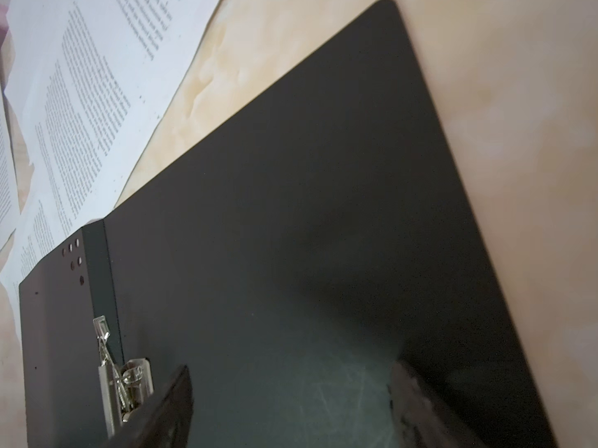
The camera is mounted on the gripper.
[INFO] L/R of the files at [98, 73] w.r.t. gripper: left
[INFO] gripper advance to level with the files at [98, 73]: 7 inches
